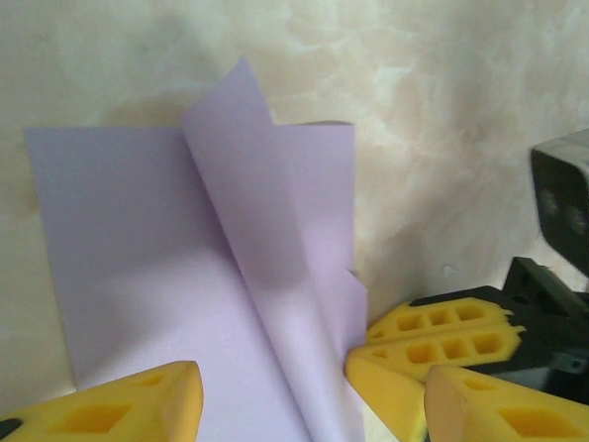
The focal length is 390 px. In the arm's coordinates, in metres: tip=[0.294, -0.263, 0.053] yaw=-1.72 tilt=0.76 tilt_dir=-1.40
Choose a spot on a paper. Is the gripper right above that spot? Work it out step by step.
Paper: pixel (198, 297)
Going straight down, the gripper lands at: (229, 328)
Gap right in the image ≈ -0.009 m
Gap up in the image ≈ 0.013 m
Image right, in the arm's axes = (cos(yaw), sin(yaw)) = (cos(-1.72), sin(-1.72)) = (-0.149, -0.989)
Image up, in the arm's axes = (-sin(yaw), cos(yaw)) = (0.989, -0.149)
Move = gap right * image right + gap up * image up = -0.009 * (-0.149, -0.989) + 0.013 * (0.989, -0.149) = (0.014, 0.007) m
New position = tip + move = (0.294, -0.263) + (0.014, 0.007) = (0.308, -0.256) m
Distance to move = sqrt(0.014^2 + 0.007^2) = 0.016 m
Lined up (within 0.02 m)? 0.016 < 0.02, so yes
